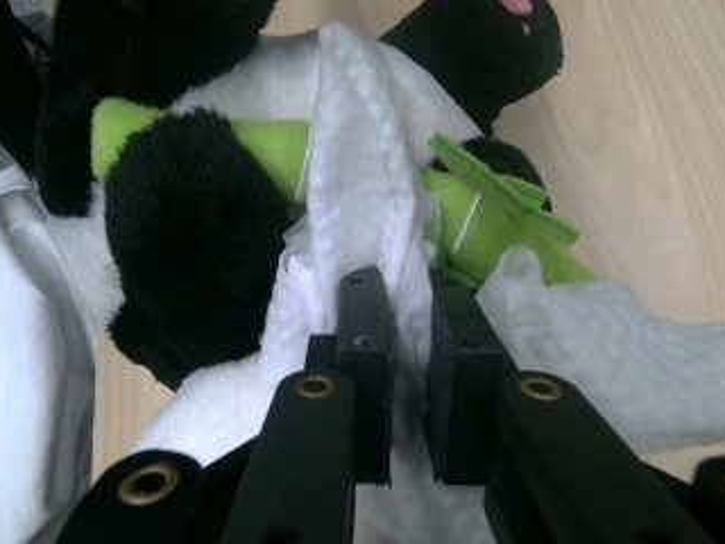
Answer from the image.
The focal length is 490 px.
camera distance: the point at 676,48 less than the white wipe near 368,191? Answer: no
